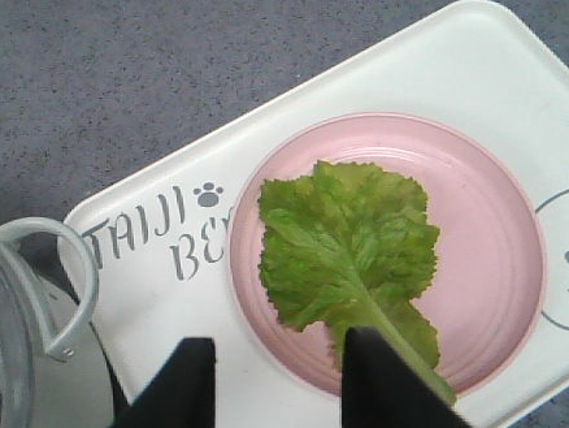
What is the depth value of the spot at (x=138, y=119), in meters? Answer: roughly 0.476 meters
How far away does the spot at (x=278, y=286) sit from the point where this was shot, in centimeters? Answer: roughly 41.0 centimeters
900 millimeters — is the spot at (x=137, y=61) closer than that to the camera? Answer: yep
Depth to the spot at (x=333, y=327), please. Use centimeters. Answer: roughly 38.6 centimeters
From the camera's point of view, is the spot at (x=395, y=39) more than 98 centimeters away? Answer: nope
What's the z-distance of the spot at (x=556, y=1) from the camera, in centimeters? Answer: roughly 49.9 centimeters
